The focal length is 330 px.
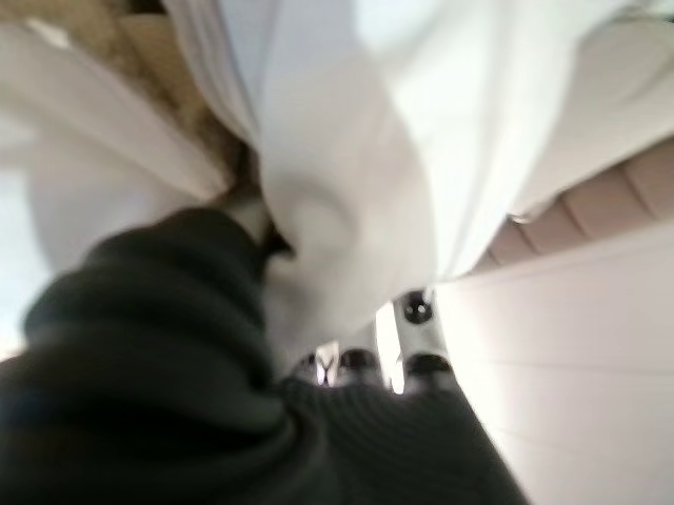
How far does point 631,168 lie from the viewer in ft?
2.941

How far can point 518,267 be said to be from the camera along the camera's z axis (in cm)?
143.6

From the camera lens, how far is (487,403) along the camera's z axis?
1.851 meters

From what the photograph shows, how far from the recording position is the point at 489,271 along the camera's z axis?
1.576m

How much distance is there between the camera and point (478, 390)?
74.01 inches

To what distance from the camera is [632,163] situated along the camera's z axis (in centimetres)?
89.1
